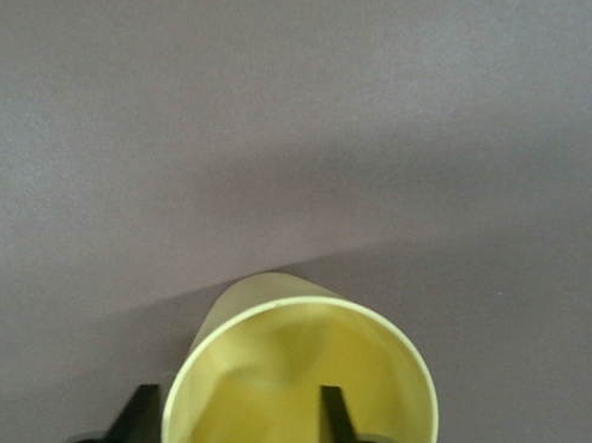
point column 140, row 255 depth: 18.9 cm.
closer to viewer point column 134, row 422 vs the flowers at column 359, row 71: Flowers not visible.
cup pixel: column 276, row 354
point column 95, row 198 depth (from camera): 18.4 cm.
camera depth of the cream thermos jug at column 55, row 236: Can't see any cream thermos jug.
